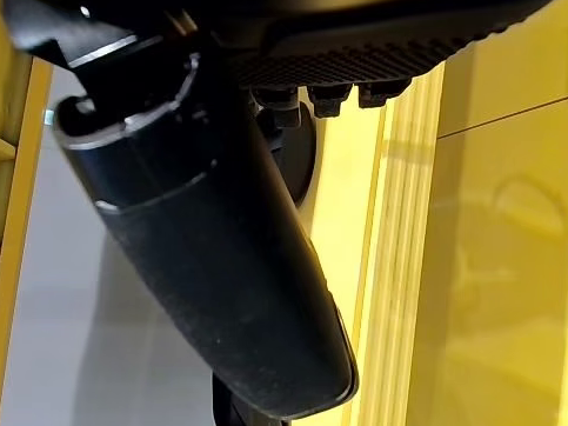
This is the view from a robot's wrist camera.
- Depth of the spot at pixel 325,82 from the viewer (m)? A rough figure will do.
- The spot at pixel 325,82 sits about 0.08 metres away.
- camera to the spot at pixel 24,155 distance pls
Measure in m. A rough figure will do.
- The spot at pixel 24,155 sits about 0.52 metres away.
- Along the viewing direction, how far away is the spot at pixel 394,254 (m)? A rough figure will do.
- I'd estimate 0.25 metres.
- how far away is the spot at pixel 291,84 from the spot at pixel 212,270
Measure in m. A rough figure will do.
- It's about 0.04 metres.
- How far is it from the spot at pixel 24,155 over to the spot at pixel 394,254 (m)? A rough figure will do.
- 0.54 metres or so.
